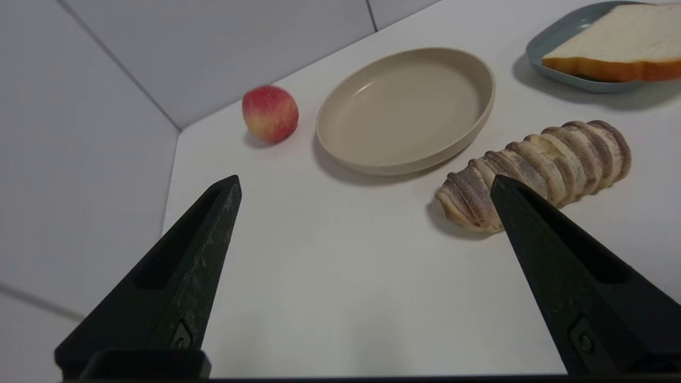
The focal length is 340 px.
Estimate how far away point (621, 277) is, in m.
0.076
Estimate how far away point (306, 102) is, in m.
0.533
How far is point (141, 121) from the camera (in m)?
0.535
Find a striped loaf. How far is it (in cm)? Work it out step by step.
Position in the image: (537, 173)
Edge pixels: (446, 216), (622, 135)
Apparent size = √((622 - 446)² + (216 - 135)²) = 194 px
True size ≈ 14.7 cm
Distance from the camera = focal length · true size / apparent size = 340 · 14.7 / 194 = 25.8 cm
